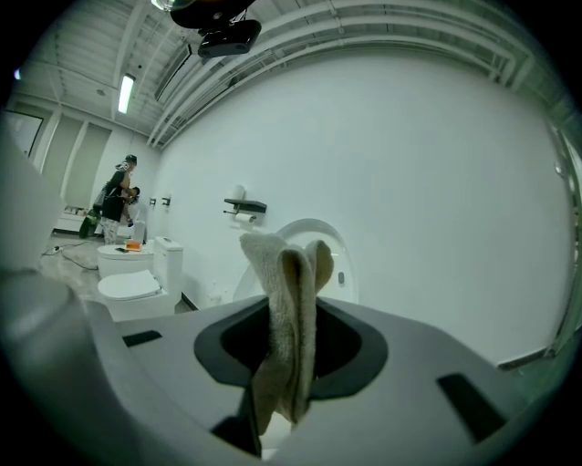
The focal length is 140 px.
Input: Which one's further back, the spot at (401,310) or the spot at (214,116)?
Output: spot at (214,116)
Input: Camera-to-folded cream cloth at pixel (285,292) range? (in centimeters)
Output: 8.7
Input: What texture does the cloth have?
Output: Soft and fuzzy, like terry cloth
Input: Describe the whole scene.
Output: A gripper holds a cream cloth in front of a toilet with its lid raised, in a white-walled room. Another white toilet stands to the left, and a shelf with a toilet paper roll is on the wall. Farther back on the left, a person in a dark top and cap stands near some equipment.
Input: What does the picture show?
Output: A fisheye view of a gripper holding a cream cloth near toilets in a white room, with someone standing in the background.
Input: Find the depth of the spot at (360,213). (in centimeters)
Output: 55.3
